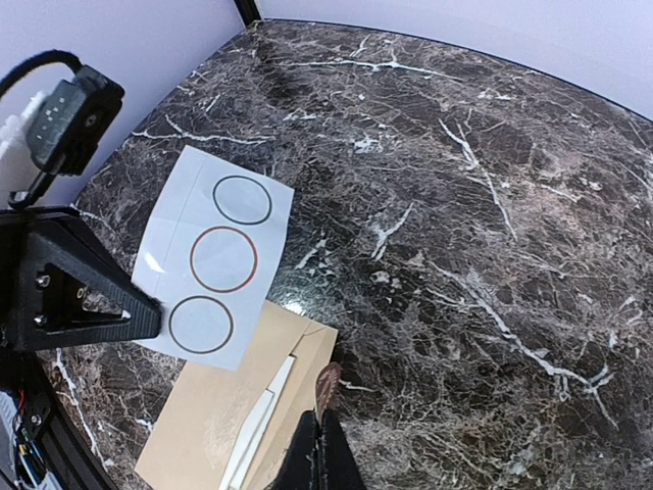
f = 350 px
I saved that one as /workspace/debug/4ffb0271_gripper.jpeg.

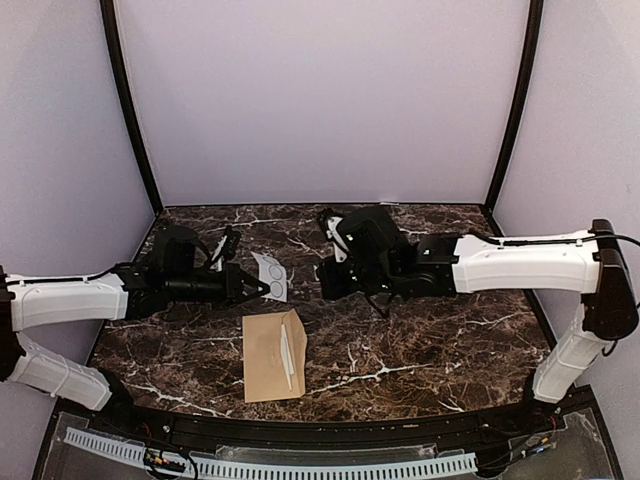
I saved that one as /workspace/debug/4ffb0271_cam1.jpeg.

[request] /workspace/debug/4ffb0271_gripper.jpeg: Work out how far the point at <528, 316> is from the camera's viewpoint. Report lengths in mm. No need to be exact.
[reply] Roughly 254 millimetres
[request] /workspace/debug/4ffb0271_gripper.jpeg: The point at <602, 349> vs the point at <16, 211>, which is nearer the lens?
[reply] The point at <16, 211>
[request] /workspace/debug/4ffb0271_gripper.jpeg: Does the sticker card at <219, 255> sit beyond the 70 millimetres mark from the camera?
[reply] Yes
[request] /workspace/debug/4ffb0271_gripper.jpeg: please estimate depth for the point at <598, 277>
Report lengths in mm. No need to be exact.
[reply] Roughly 248 millimetres
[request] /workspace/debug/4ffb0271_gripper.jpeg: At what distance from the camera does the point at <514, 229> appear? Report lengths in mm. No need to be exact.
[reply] Roughly 292 millimetres
